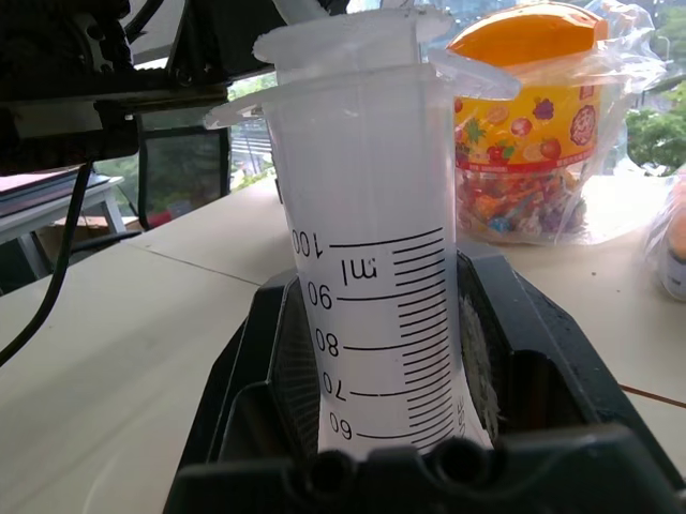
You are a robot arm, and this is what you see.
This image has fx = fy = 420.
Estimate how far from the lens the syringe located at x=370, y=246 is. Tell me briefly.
Roughly 74mm from the viewpoint.
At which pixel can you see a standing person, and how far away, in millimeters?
I don't see any standing person in this image.
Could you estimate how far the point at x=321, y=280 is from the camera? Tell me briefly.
The depth is 78mm.
